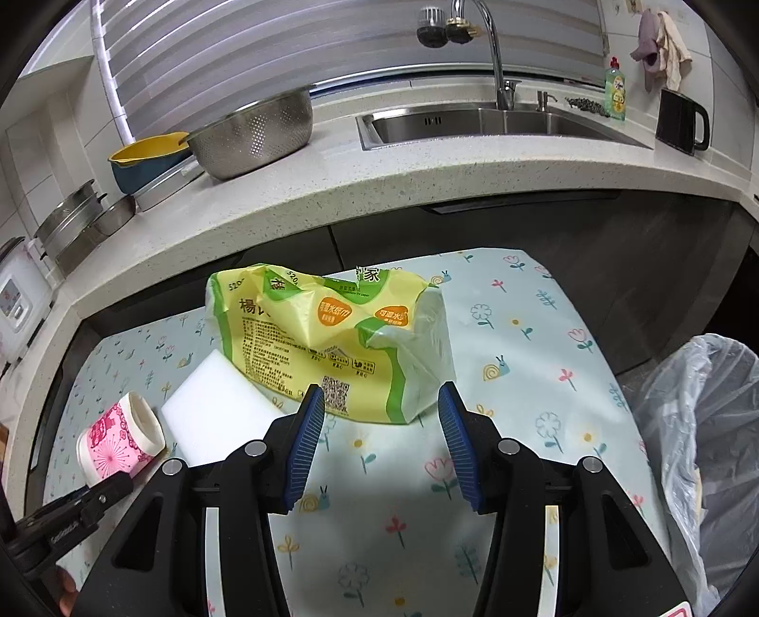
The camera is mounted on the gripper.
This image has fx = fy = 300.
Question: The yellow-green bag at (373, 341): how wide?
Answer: 75 millimeters

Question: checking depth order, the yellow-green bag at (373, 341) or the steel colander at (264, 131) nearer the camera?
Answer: The yellow-green bag

